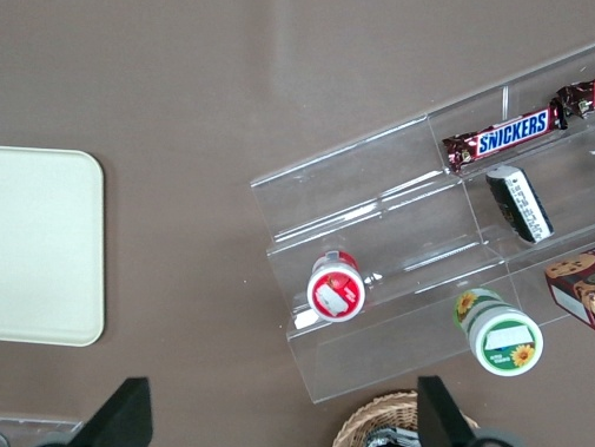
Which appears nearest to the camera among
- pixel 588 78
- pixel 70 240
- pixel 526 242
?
pixel 526 242

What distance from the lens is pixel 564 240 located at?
50.4 cm

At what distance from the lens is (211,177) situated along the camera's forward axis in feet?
1.92

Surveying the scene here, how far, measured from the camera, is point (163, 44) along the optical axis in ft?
1.86

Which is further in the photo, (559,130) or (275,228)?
(275,228)

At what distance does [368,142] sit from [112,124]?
315 millimetres

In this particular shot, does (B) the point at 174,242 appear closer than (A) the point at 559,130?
No

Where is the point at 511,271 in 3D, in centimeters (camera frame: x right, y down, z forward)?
(22.3, 5.0, 47.8)

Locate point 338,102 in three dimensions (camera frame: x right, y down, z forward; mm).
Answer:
(50, -146, 558)

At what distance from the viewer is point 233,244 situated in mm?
595

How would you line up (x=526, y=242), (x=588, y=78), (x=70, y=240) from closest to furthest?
(x=526, y=242), (x=588, y=78), (x=70, y=240)

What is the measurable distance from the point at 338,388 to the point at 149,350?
27.3cm

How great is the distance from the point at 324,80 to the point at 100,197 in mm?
316

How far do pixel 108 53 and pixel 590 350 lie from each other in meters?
0.69

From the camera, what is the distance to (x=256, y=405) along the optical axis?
62.6 cm

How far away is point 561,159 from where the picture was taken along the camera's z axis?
0.54 m

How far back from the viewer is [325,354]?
53.8 cm

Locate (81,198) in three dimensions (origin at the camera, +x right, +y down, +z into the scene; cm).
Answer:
(-27.2, -3.1, 60.6)

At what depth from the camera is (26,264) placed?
2.067 feet

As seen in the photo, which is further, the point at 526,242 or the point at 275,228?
the point at 275,228

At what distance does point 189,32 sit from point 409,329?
0.43m

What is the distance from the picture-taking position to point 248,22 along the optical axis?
55.4 centimetres

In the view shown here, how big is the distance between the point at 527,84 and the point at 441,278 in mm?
249
